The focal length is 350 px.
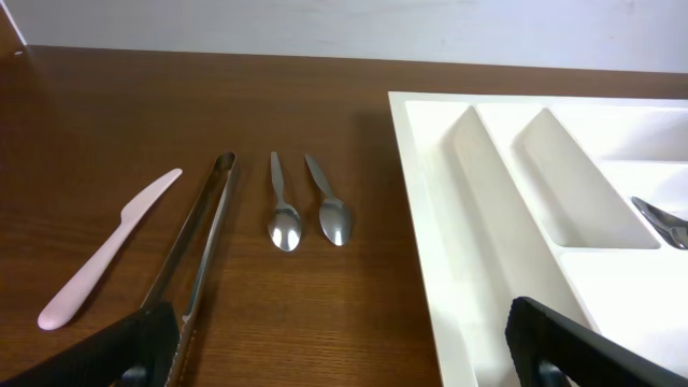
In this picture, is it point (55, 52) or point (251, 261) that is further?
point (55, 52)

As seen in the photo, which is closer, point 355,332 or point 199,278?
point 355,332

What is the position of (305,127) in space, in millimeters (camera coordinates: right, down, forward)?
(-48, -81, 423)

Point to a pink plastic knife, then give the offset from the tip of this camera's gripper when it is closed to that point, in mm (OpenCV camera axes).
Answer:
[108, 253], offset (-188, 13, 180)

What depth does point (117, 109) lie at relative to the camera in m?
0.44

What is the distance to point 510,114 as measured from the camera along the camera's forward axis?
1.259 ft

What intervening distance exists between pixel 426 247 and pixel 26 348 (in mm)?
268

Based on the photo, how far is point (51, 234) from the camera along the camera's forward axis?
0.954 ft

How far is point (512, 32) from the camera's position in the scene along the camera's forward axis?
553 mm

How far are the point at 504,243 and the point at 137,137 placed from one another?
1.315ft

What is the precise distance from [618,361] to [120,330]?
0.10 m

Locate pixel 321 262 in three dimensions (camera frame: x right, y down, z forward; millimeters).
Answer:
(-19, 55, 280)

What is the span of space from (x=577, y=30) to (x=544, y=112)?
0.918 feet

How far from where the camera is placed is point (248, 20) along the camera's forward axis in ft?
1.80

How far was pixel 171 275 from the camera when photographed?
0.27 m

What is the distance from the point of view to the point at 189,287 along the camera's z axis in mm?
259

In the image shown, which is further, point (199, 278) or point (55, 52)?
point (55, 52)

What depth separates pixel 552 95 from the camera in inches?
20.02
